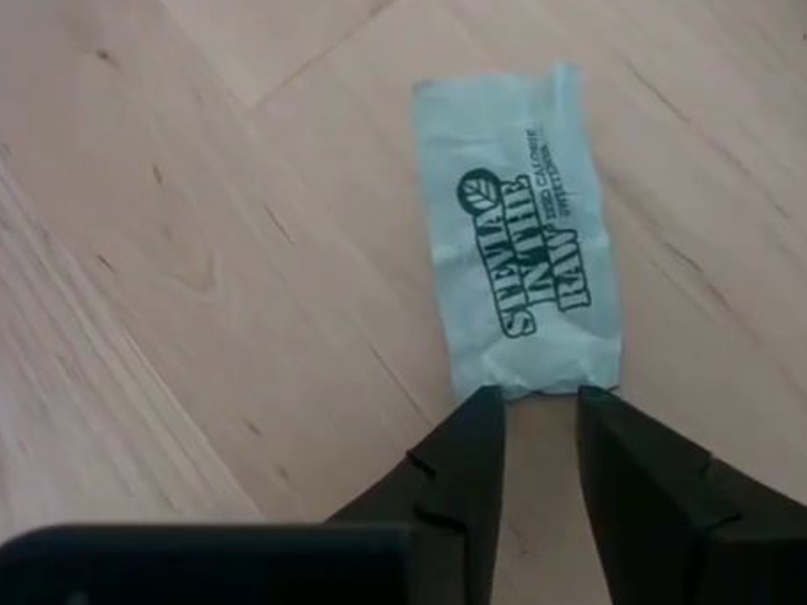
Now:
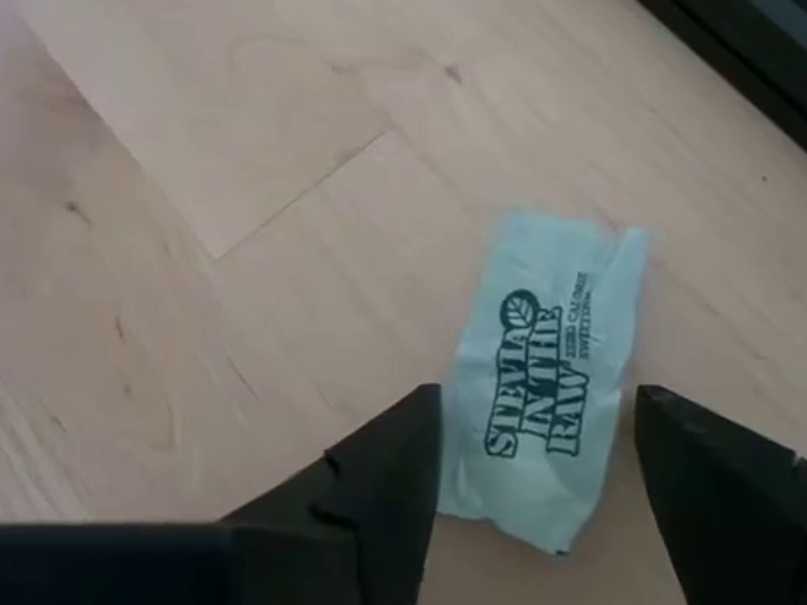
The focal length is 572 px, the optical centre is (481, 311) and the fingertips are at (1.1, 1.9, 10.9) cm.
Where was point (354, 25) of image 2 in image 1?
out of view
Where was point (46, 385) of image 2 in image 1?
[92, 228]
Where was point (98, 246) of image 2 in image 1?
[130, 94]
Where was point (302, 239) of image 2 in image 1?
[334, 88]
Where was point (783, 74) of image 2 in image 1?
out of view
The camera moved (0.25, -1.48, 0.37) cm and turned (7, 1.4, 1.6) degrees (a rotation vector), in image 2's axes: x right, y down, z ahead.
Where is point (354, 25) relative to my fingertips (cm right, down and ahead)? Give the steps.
In image 1: out of view, so can't triangulate
Estimated depth ≈ 12.1 cm
Right of the camera = (x - centre x) × depth / focal length = (354 - 481) × 12.1 / 572 = -2.7 cm
Down from the camera = (y - centre y) × depth / focal length = (25 - 311) × 12.1 / 572 = -6.0 cm
Offset = (right, down, depth) - fingertips = (-2.7, -6.0, 12.1) - (1.1, 1.9, 10.9) = (-3.8, -7.9, 1.2) cm
If I closed now, would that point be between the fingertips? no
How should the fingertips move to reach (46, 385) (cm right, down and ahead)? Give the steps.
In image 1: (92, 228)
Lens distortion: small
Without the rotation = (92, 228) rotated by (-7, -1.4, -1.6) degrees = (74, 309)
Parallax in y = 309 - 385 = -76 px
Pixels from centre = 309 - 311 = -2 px
Depth = (focal length × move down - pixels from centre × move ahead) / parallax = (572 × (-1.48) - (-2) × 0.37) / (-76) = (-846.56 - (-0.74)) / (-76) = -845.82 / (-76) = 11.1 cm
Right of the camera ≈ -8.6 cm
Down from the camera ≈ 1.5 cm
Offset = (right, down, depth) - fingertips = (-8.6, 1.5, 11.1) - (1.1, 1.9, 10.9) = (-9.7, -0.4, 0.2) cm
If I closed now, would that point be between the fingertips? no
